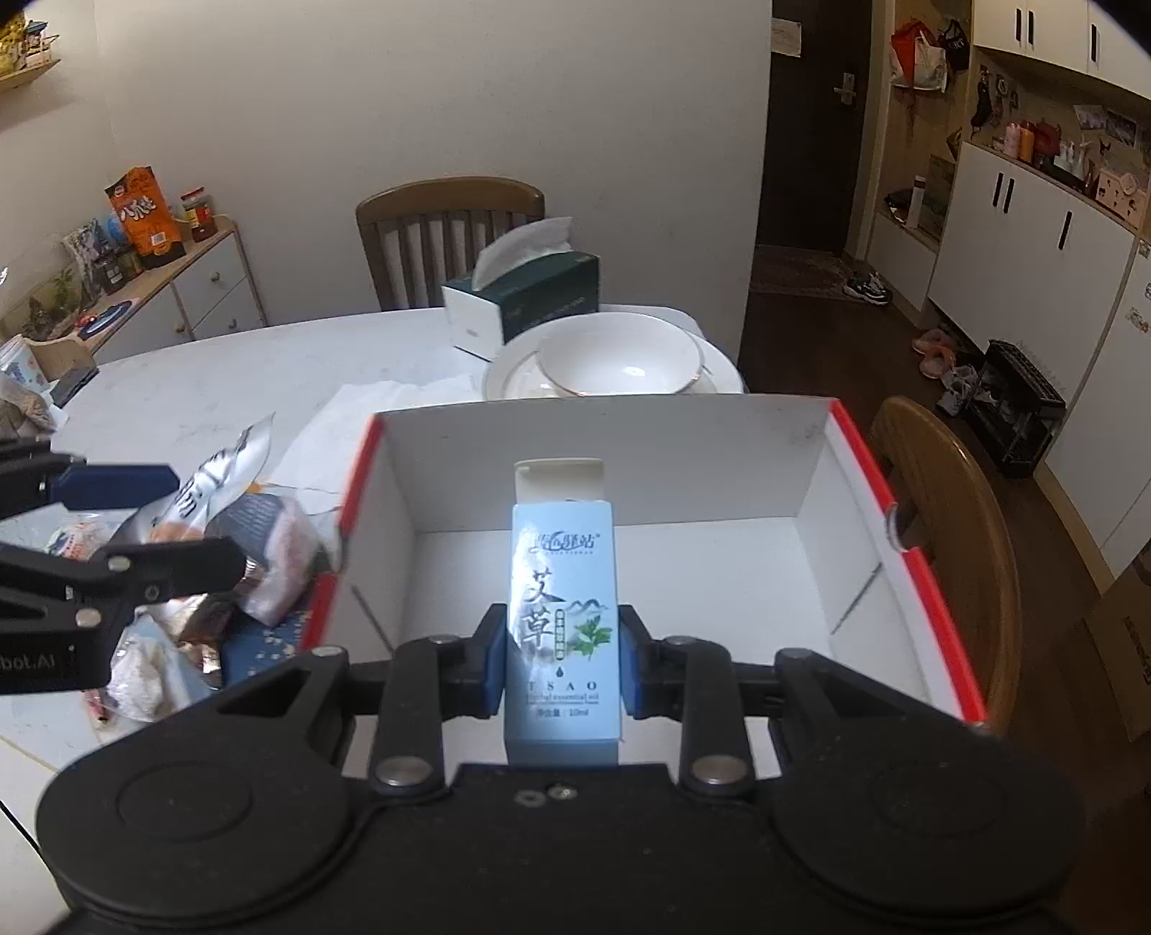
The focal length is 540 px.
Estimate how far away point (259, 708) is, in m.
0.073
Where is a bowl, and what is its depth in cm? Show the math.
Position in the image: (601, 352)
Endpoints: (536, 355), (702, 352)
Size in pixels = sqrt((702 - 536)^2 + (355 - 352)^2) = 166 px
Actual size: about 11.8 cm
Depth = focal length * actual size / size in pixels = 540 * 11.8 / 166 = 38.4 cm
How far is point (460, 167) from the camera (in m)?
1.022
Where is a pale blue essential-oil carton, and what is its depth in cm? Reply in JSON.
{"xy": [561, 699], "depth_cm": 11.9}
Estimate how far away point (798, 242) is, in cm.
256.9
